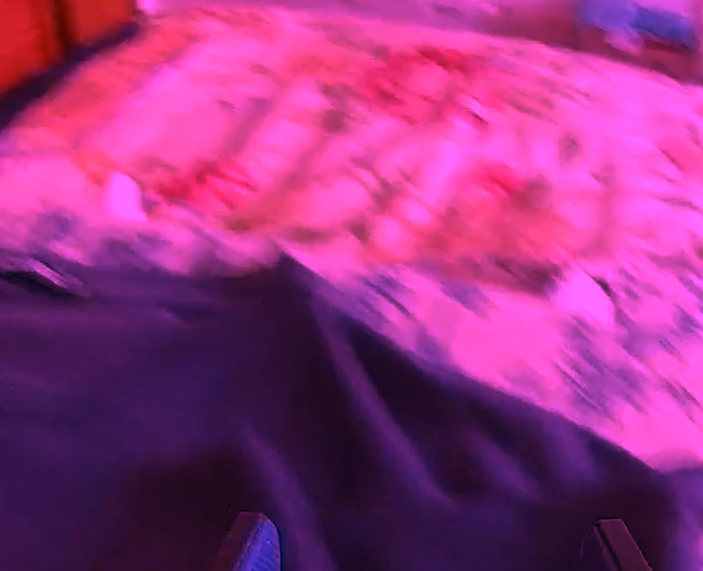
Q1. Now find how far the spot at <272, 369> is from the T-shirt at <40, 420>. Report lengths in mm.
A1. 80

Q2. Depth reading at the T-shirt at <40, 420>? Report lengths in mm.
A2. 198

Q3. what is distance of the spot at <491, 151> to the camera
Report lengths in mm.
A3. 859

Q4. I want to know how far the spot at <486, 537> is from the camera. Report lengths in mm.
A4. 156

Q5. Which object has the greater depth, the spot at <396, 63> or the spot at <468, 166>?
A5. spot at <396, 63>

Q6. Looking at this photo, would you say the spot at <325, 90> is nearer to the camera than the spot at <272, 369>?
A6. Nope

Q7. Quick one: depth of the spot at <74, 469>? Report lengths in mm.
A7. 183

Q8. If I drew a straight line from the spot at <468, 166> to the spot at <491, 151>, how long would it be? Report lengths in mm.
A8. 56

